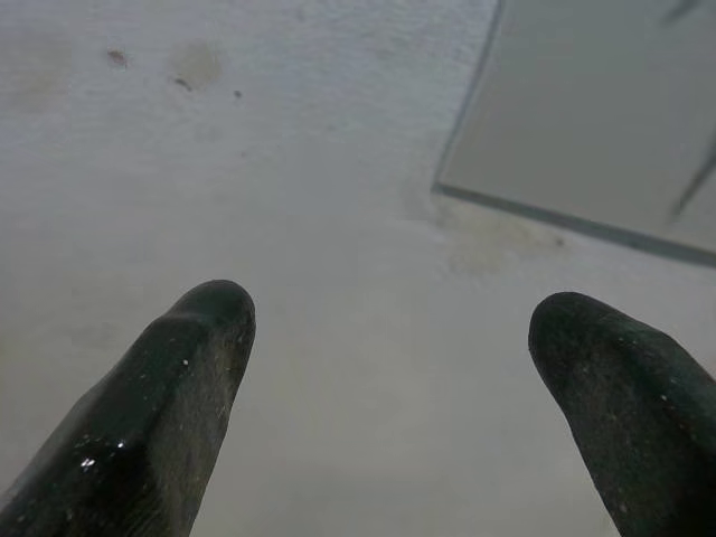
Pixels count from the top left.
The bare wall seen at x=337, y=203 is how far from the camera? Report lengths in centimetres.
That's 27 centimetres.
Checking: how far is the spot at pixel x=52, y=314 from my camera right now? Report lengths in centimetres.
The spot at pixel x=52, y=314 sits about 28 centimetres away.
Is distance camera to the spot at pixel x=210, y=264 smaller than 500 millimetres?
yes
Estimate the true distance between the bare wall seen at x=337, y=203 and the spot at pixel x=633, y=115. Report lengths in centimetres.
Roughly 17 centimetres in a straight line.
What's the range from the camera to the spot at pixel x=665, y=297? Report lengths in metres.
It's roughly 0.32 metres from the lens.
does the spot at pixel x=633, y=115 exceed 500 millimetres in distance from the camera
no
